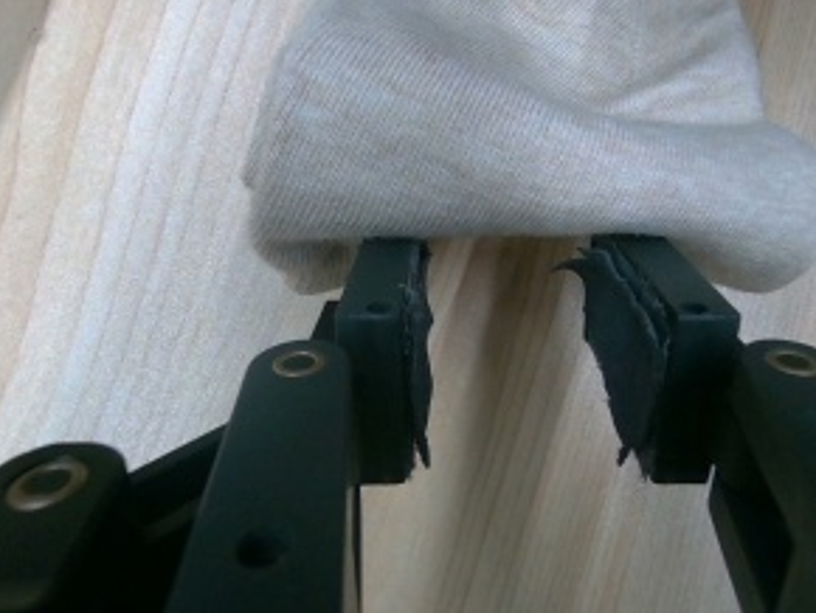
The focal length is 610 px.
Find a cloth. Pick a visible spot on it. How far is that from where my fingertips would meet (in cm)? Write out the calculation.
Where the fingertips would meet: at (491, 249), depth ≈ 10.8 cm
Cloth: at (516, 94), depth ≈ 8.5 cm
Forward = object depth - fingertip depth = 8.5 - 10.8 = -2.3 cm
Right of the fingertips ≈ 0.2 cm
Down from the fingertips ≈ -2.1 cm
Total distance = sqrt(forward^2 + right^2 + down^2) = sqrt((-2.3)^2 + 0.2^2 + (-2.1)^2) = 3.1 cm
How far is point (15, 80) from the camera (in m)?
0.131
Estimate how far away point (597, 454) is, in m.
0.118
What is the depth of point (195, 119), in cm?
12.9
